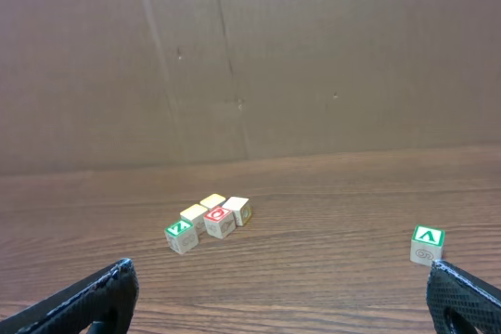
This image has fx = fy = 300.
Operator: If the pale block @ (426, 240) and the cream hammer-picture cube @ (181, 232) were packed into a tray keeping their left-to-right order from the photo, which end would the cream hammer-picture cube @ (181, 232) go in, right or left?
Robot: left
Operator: Would the pale block @ (426, 240) sit on the right once the photo is rotated through 180 degrees?
Robot: no
